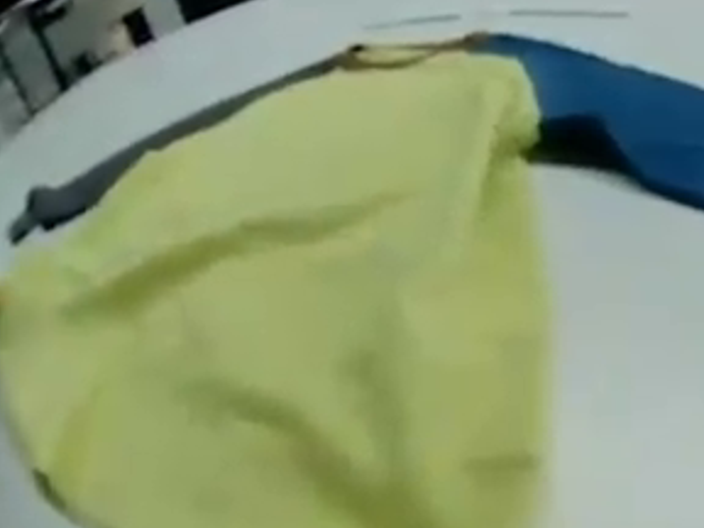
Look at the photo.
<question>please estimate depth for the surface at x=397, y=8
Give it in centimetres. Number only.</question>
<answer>62.8</answer>
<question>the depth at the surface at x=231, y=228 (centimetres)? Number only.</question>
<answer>25.3</answer>
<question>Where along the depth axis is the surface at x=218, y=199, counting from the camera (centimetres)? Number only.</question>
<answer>30.2</answer>
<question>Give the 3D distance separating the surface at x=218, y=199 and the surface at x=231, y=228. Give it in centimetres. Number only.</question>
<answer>5.8</answer>
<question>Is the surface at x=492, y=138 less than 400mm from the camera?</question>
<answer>yes</answer>
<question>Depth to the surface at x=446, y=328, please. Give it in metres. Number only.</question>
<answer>0.162</answer>
